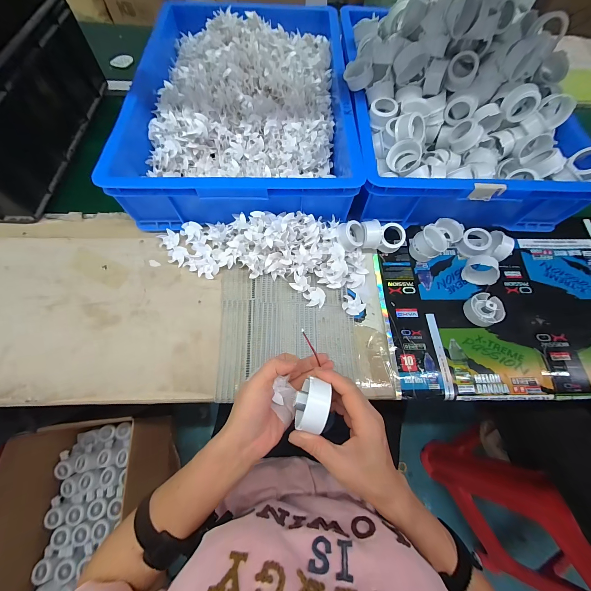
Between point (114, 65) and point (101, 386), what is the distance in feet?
2.782

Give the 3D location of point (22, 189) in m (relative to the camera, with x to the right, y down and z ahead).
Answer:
(-0.488, -0.191, 0.457)

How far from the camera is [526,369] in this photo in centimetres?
40.2

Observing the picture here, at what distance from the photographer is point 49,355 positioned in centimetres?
39.7

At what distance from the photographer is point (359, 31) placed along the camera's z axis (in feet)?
1.780

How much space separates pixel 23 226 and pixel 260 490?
632mm

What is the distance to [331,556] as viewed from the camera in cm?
20.4

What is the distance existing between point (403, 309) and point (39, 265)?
65.0 cm

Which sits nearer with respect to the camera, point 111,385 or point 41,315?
point 111,385

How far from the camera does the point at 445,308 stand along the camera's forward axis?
1.473 feet

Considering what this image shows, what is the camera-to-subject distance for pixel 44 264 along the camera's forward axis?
1.500 feet

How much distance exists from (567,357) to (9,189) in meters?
0.965

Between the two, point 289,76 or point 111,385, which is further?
point 289,76

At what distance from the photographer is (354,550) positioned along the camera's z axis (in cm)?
20.7

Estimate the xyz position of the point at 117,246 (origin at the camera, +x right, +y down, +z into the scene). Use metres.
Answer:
(-0.332, -0.092, 0.477)

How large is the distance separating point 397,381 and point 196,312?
0.344 metres

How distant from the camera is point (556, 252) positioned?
0.501 m

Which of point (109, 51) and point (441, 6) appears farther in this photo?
point (109, 51)

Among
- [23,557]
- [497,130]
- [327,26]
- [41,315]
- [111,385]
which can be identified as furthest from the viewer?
[23,557]

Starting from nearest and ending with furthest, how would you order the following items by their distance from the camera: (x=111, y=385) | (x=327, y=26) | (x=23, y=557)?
(x=111, y=385) → (x=327, y=26) → (x=23, y=557)

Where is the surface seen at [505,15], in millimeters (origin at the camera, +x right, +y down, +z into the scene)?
(377, -502, 458)

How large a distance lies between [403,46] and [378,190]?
0.270m

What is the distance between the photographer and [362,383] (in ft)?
1.290
